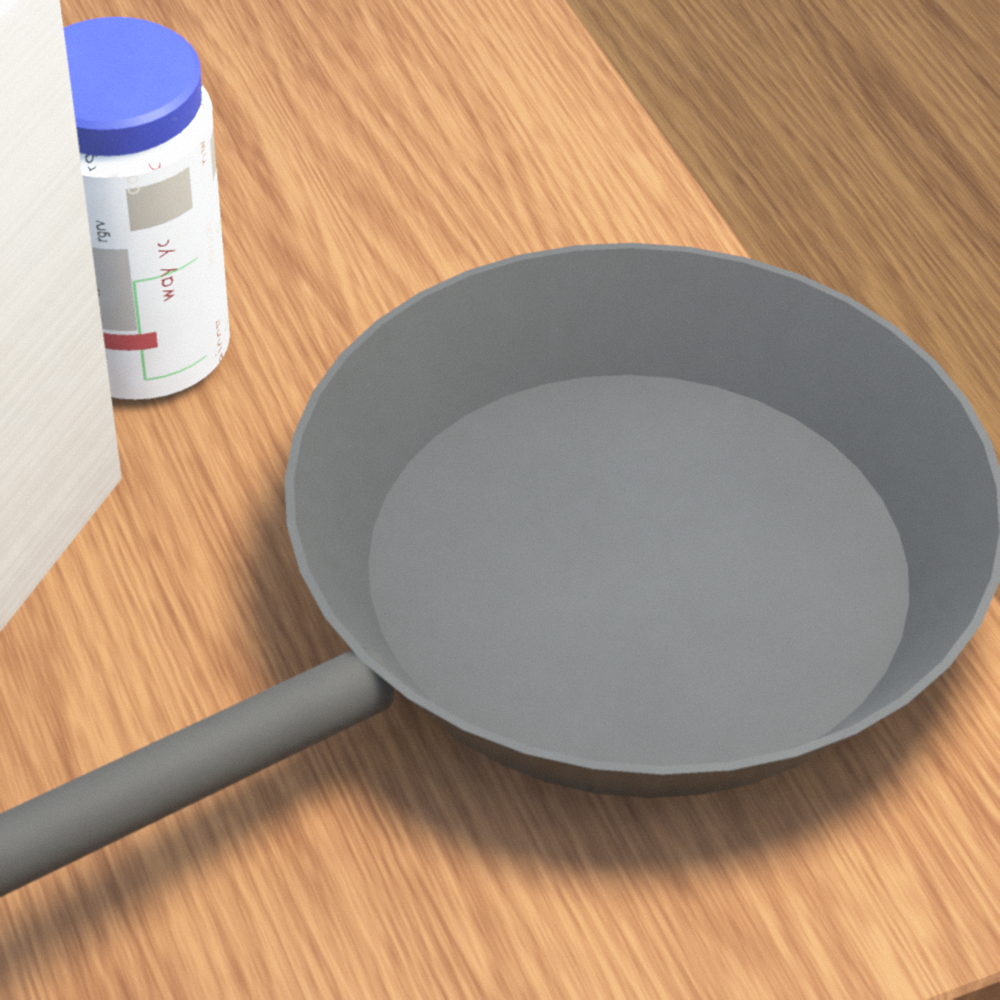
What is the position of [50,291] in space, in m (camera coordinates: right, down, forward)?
(-0.143, -0.066, 0.814)

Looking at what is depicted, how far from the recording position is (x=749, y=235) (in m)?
2.146

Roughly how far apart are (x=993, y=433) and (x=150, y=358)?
1192mm

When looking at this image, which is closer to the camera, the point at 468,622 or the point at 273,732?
the point at 273,732

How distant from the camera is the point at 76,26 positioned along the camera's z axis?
0.875 metres

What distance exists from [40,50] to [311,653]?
222mm

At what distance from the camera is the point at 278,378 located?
0.947 m

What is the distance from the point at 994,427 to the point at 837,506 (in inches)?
44.45

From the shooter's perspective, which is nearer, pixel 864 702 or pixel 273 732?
pixel 273 732

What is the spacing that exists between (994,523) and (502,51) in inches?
13.70

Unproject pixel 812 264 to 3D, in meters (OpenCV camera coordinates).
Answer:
(0.259, -0.195, 2.123)

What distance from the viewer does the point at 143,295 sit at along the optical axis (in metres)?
0.893

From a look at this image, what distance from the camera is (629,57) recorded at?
230.7 centimetres

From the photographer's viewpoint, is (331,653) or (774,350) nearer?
(331,653)

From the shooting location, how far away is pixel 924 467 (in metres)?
0.890

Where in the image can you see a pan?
(604,537)

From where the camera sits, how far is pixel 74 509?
2.899 ft

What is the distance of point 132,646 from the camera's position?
2.818ft
